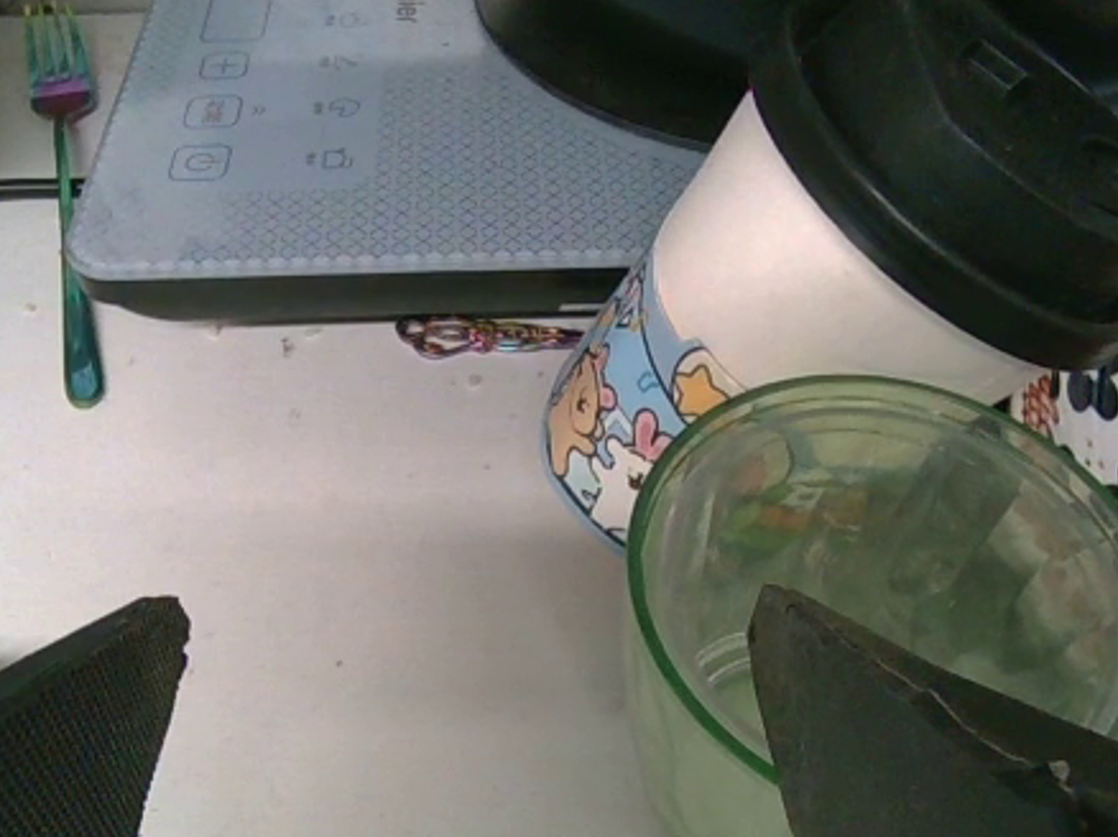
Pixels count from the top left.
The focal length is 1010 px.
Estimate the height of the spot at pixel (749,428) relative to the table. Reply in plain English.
The spot at pixel (749,428) is 8.9 cm above the table.
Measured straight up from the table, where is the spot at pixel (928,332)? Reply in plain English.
Relative to the table, the height of the spot at pixel (928,332) is 10.3 cm.
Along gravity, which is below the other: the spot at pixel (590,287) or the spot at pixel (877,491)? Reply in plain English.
The one that's lower is the spot at pixel (590,287).
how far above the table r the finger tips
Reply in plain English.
The fingertips are 9.6 cm off the table.
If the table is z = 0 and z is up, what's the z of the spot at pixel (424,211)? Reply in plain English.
Relative to the table, the height of the spot at pixel (424,211) is 4.8 cm.
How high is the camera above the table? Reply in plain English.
The lens's height over the table is 22.7 cm.
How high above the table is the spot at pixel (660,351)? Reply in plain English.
Relative to the table, the height of the spot at pixel (660,351) is 7.3 cm.
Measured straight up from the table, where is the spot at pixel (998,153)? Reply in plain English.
Relative to the table, the height of the spot at pixel (998,153) is 12.9 cm.
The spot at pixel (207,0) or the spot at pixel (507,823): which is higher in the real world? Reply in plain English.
The one that's higher is the spot at pixel (207,0).
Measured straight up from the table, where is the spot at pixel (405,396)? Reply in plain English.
Relative to the table, the height of the spot at pixel (405,396) is 0.0 cm.
